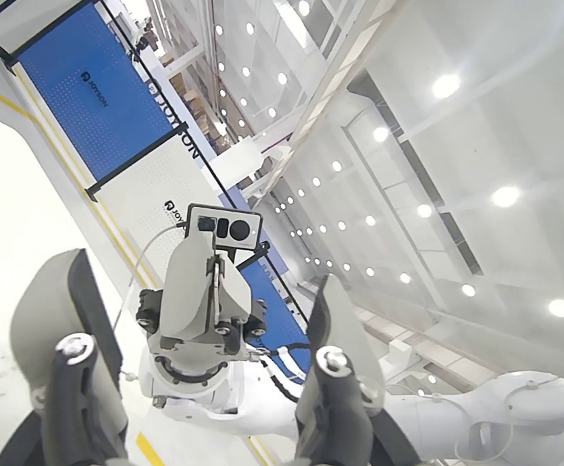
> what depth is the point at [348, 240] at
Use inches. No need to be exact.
Maybe 294 inches.
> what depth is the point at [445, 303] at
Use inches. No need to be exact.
Maybe 250 inches.
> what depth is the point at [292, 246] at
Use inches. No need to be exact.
Maybe 291 inches.
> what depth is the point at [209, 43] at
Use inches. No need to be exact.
Maybe 273 inches.
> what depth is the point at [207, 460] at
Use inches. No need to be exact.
Maybe 85 inches.
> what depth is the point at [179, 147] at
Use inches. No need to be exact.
Maybe 125 inches.
